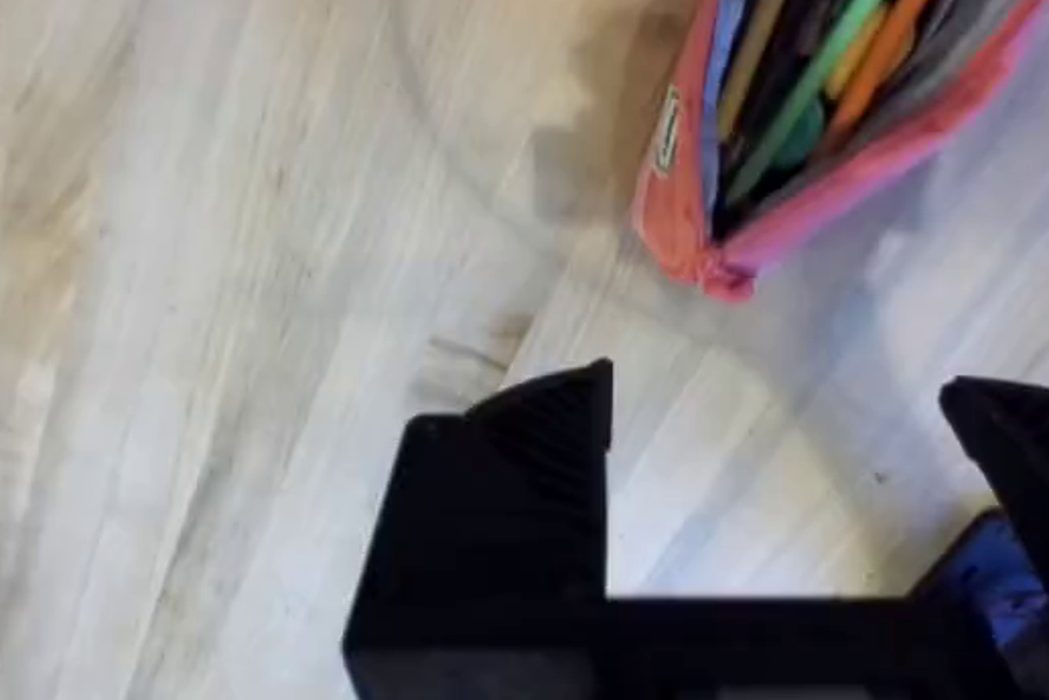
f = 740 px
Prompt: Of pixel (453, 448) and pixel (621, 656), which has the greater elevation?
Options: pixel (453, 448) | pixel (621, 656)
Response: pixel (621, 656)

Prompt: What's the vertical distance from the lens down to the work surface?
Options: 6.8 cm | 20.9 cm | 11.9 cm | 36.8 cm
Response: 36.8 cm

